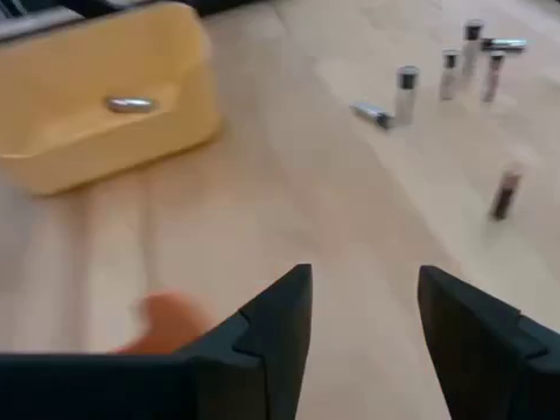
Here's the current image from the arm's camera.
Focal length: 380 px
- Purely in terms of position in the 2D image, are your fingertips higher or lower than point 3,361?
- The fingertips are higher in the 2D image.
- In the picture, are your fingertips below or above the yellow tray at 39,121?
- In the picture, the fingertips are below the yellow tray at 39,121.
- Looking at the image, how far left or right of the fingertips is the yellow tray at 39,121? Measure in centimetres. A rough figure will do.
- About 31 cm to the left.
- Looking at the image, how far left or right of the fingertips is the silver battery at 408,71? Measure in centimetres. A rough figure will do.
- About 5 cm to the right.
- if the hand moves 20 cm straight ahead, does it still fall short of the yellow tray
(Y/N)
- Y.
